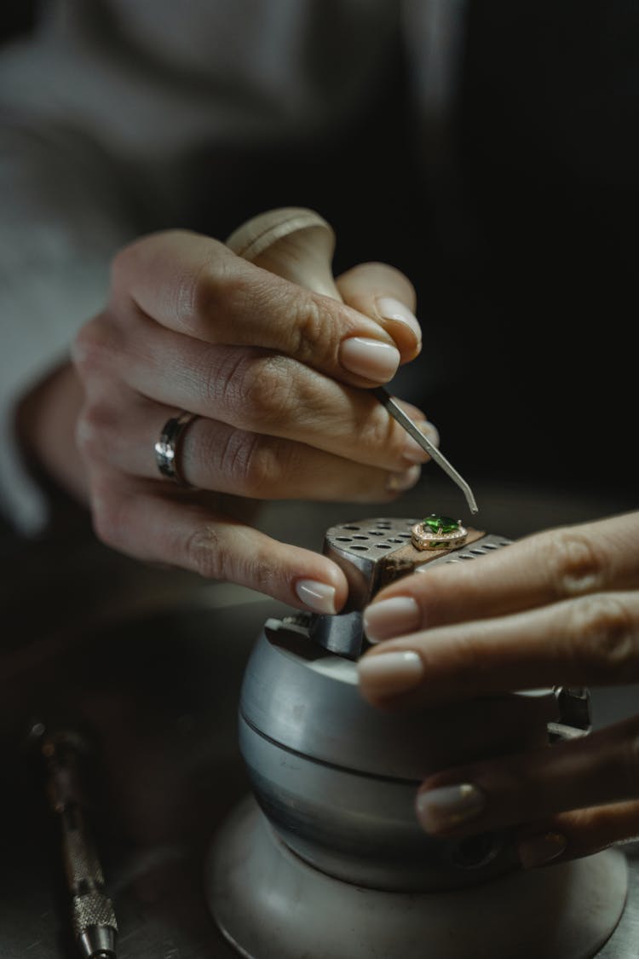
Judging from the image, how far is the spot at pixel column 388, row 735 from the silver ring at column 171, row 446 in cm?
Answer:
12.0
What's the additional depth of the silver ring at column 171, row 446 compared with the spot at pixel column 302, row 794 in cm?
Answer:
8.3
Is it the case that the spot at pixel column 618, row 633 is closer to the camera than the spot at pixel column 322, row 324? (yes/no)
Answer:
yes
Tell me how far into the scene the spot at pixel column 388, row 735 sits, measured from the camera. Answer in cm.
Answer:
25.2
